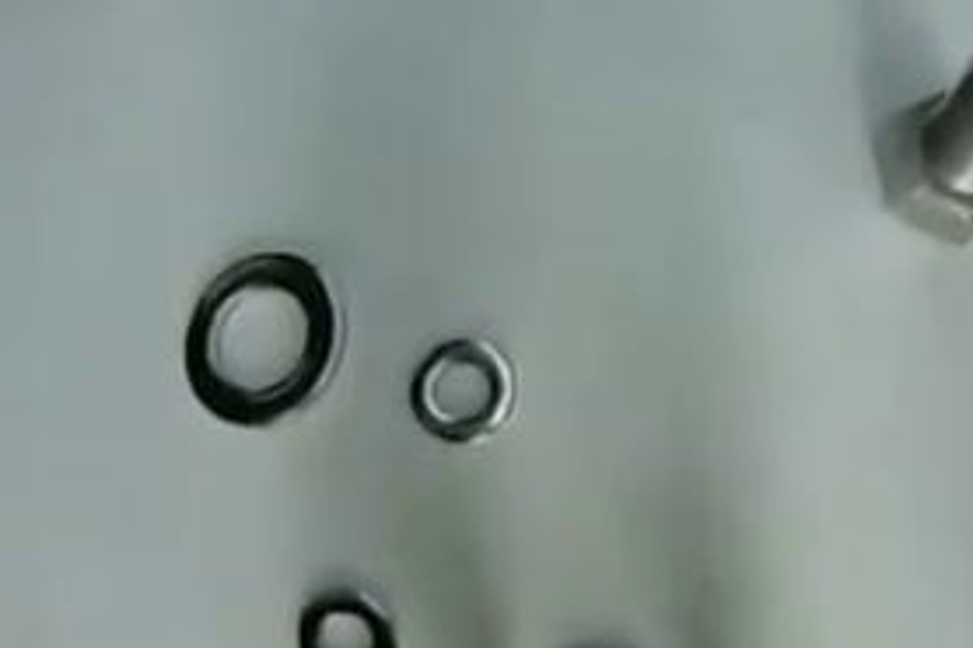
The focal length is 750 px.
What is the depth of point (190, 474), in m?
0.13
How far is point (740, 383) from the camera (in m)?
0.13
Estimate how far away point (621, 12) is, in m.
0.15
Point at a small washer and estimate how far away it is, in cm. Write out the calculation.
Position in the image: (463, 355)
Endpoints: (462, 341), (462, 443)
Apparent size = 443 - 341 = 102 px
Real size ~ 1.9 cm
Distance from the camera = focal length * real size / apparent size = 750 * 1.9 / 102 = 14.0 cm
